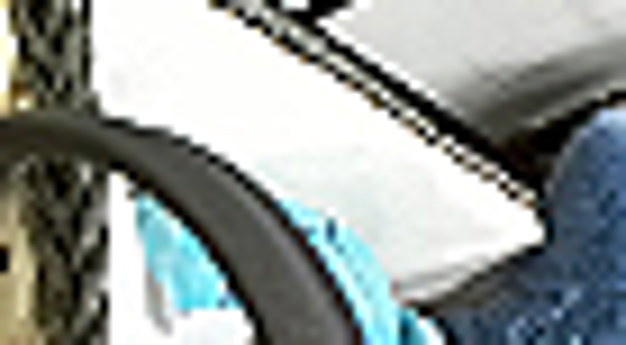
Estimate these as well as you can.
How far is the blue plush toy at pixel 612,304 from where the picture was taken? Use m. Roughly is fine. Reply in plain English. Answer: The distance from the camera to the blue plush toy at pixel 612,304 is 0.44 m.
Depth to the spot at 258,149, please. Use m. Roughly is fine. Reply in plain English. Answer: Seen from the camera, the spot at 258,149 lies at a depth of 0.37 m.
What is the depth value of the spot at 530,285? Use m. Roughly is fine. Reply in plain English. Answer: The spot at 530,285 has a depth from the camera of 0.46 m.
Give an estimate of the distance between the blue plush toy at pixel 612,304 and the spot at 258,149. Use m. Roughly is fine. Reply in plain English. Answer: The distance from the blue plush toy at pixel 612,304 to the spot at 258,149 is 0.20 m.
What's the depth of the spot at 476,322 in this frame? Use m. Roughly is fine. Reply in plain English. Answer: The range from the camera to the spot at 476,322 is 0.45 m.
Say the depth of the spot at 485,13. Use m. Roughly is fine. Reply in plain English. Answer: By my estimate, the spot at 485,13 is 1.72 m from the camera.
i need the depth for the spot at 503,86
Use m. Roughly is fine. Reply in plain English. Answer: The spot at 503,86 sits 1.96 m from the camera.
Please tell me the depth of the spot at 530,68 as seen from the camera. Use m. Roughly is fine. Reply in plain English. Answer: The spot at 530,68 is at a depth of 1.90 m.
